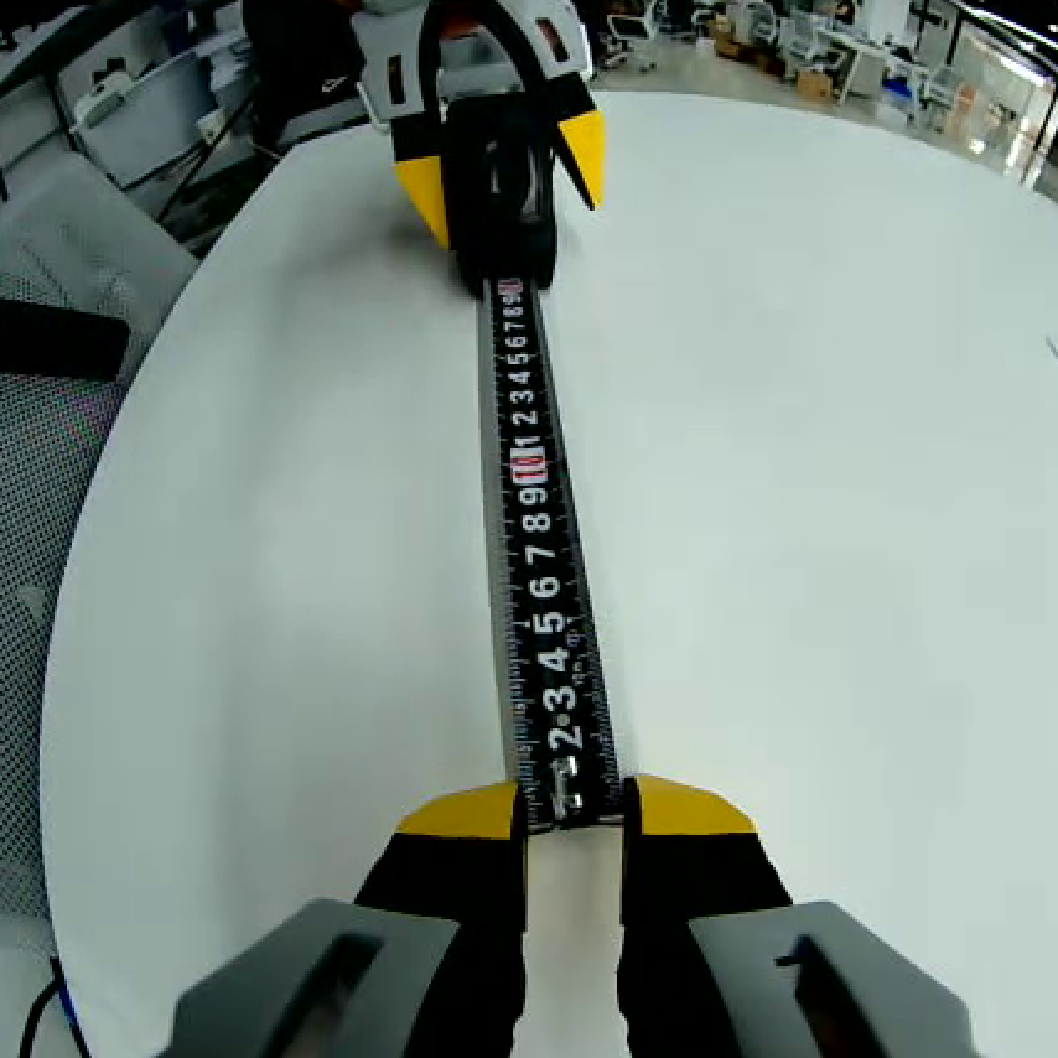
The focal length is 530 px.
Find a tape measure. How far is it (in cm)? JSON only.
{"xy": [566, 766], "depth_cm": 11.5}
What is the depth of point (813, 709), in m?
0.137
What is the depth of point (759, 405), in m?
0.191
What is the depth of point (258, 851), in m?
0.112
